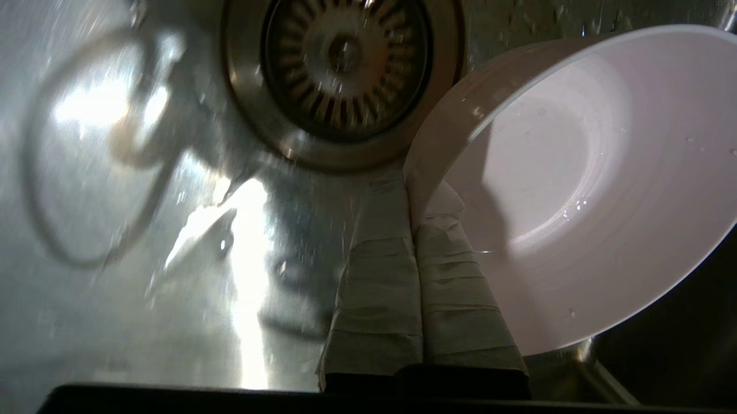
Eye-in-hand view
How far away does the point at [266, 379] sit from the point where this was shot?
27.3 cm
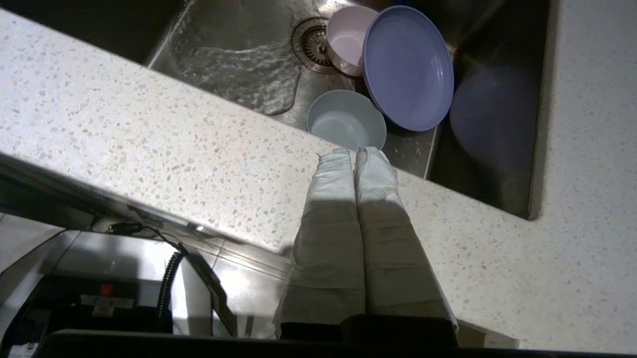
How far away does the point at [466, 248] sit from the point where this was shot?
25.7 cm
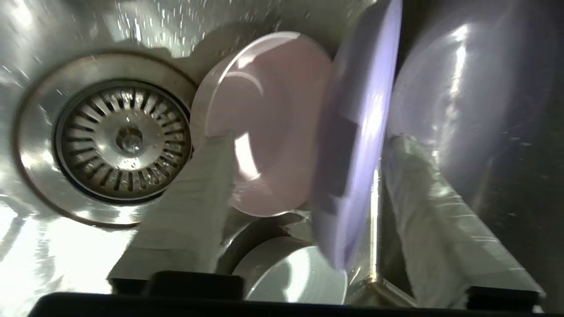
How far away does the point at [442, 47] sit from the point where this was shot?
24.5 cm
